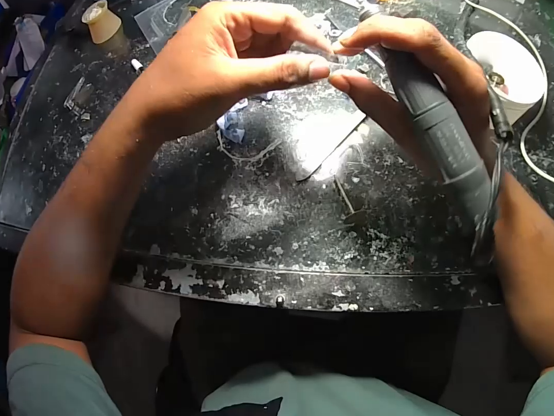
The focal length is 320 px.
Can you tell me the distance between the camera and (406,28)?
133 millimetres

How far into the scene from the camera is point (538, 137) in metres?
0.27

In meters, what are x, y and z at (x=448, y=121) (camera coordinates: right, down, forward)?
(0.089, -0.046, 0.146)

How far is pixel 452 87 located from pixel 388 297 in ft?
0.58

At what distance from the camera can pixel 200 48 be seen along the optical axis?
160 millimetres

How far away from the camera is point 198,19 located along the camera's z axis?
16.1 cm

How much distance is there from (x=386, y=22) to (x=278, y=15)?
0.07 meters

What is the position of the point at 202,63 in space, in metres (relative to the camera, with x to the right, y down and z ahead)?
(-0.044, -0.078, 0.160)

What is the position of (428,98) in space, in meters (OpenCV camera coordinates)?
(0.079, -0.058, 0.148)

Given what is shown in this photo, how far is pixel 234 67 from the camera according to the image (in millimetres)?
161

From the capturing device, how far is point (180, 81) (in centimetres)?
16.2

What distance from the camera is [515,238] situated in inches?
7.27

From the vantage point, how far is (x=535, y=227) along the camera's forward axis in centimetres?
17.9

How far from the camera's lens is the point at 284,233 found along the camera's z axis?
0.27 m
